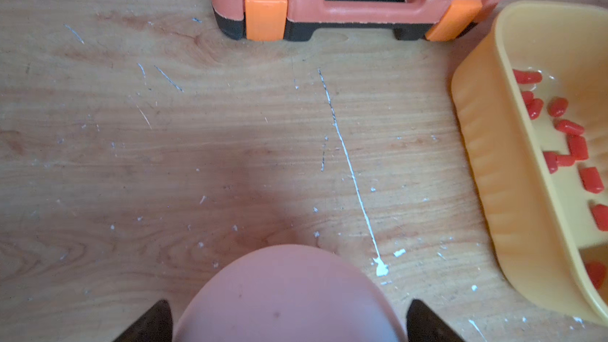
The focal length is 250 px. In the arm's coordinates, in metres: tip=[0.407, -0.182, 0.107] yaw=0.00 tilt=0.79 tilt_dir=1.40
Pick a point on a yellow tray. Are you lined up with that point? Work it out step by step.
Yellow tray: pixel (568, 40)
Spot straight below the gripper: (288, 312)
Offset right in the image ~ 0.288 m
Offset up in the image ~ 0.207 m
Image right, in the arm's axes = (cos(yaw), sin(yaw)) = (cos(0.00), sin(0.00)) = (1.000, 0.000)
Image up, in the arm's axes = (-sin(yaw), cos(yaw)) = (0.000, 1.000)
Move = offset right * image right + offset up * image up = 0.288 * (1.000, 0.000) + 0.207 * (0.000, 1.000) = (0.288, 0.207) m
Goal = tip + move = (0.407, -0.182) + (0.288, 0.207) = (0.695, 0.025) m
Length of the move = sqrt(0.288**2 + 0.207**2) = 0.355 m
Lined up (within 0.02 m)? 0.355 >= 0.02, so no
